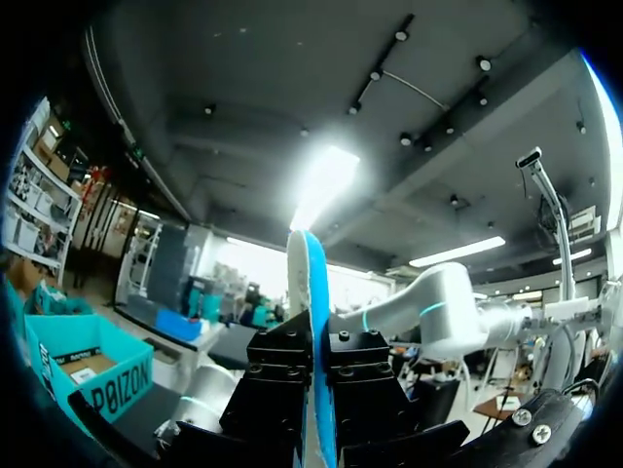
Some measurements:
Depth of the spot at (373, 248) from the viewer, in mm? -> 4192 millimetres.
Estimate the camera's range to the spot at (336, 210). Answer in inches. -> 125.4 inches.
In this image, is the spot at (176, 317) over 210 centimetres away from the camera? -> No.
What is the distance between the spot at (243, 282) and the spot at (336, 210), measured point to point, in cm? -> 239.6 centimetres.
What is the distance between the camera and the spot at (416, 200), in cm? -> 246.9 centimetres.
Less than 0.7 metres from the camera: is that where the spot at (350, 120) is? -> No.
